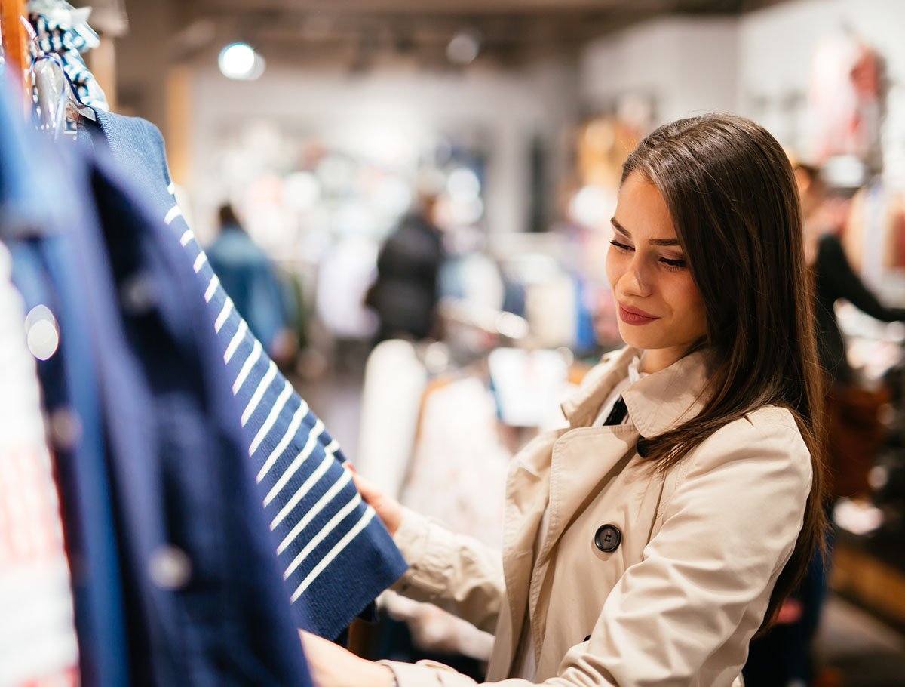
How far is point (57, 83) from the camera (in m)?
0.916
